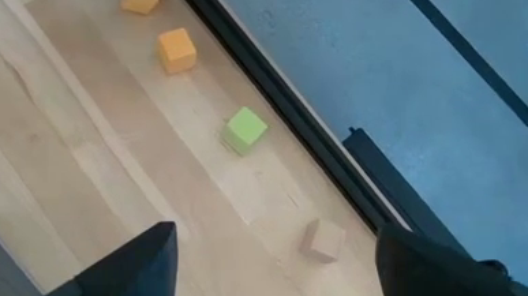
Swiping the small tan block at (176, 49) toward the gripper: right or left, from the camera's view?
right
If the frame stays fixed, which way must the picture move to put the small tan block at (176, 49) in the centre, right or left?
right
